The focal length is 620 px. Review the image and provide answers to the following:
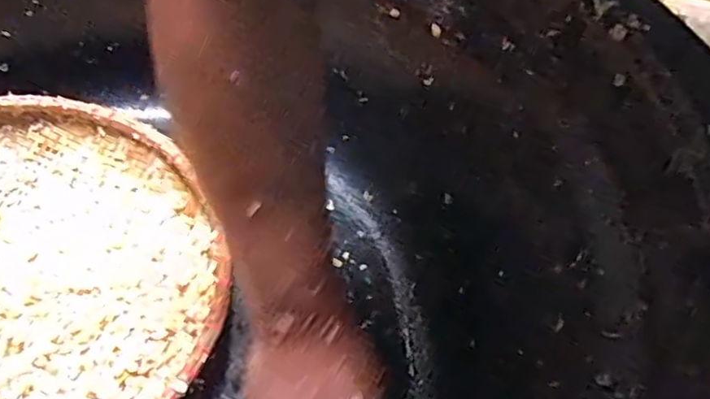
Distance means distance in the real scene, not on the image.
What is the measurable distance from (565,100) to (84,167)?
41.4 centimetres

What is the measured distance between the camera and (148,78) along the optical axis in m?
0.626

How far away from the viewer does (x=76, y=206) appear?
0.525 meters

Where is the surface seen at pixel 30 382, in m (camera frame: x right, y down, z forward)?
(-0.237, 0.135, 0.421)

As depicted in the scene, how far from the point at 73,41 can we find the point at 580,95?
45.8 centimetres

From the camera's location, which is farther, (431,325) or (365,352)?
(431,325)

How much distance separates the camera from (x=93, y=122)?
0.558 meters

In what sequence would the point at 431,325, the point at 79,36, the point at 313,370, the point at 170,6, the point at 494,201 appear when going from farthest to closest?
the point at 79,36, the point at 431,325, the point at 494,201, the point at 313,370, the point at 170,6

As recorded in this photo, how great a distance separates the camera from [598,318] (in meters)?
0.344

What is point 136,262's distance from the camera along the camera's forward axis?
478 mm

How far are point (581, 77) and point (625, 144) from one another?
0.057m

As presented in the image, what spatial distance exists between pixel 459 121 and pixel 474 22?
0.074 metres

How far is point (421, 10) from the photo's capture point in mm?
506

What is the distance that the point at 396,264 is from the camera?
0.566 meters

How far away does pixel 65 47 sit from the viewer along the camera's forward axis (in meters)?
0.576

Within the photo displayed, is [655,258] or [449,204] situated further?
[449,204]

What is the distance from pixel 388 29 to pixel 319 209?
0.234 metres

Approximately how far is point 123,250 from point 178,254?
1.85 inches

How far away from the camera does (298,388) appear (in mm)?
382

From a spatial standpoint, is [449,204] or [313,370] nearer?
[313,370]

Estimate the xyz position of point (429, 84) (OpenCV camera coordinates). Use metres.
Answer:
(0.056, -0.093, 0.515)

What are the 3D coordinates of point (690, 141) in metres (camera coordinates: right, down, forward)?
(0.156, -0.028, 0.335)

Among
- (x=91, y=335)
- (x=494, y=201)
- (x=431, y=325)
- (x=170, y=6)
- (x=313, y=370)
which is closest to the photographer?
(x=170, y=6)
